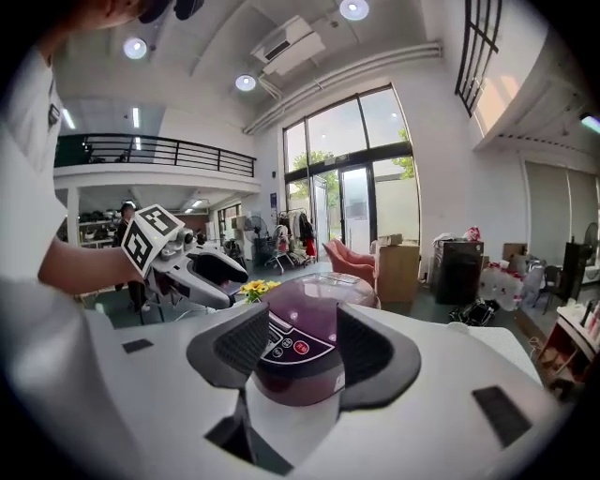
Input: What distance separates the spot at pixel <277, 198> from the spot at pixel <373, 118>? Measure in metres.
Output: roughly 3.39 m
Input: The spot at pixel <230, 119> is how far from the spot at pixel <317, 196>? Measure in metres.
Output: roughly 4.16 m
Input: Tell me the distance between the camera and the spot at pixel <252, 239>. Measure in metres.
Output: roughly 4.38 m
Input: Camera distance of the spot at pixel <395, 155>? Measure in metres.
Output: roughly 2.44 m
Input: Roughly how far is the spot at pixel <395, 155> from the spot at pixel <380, 295> in the actual scene? Measure in metres.
Output: roughly 2.78 m
Input: The spot at pixel <380, 295> or the spot at pixel <317, 196>: which one is farther away from the camera?
Output: the spot at pixel <317, 196>
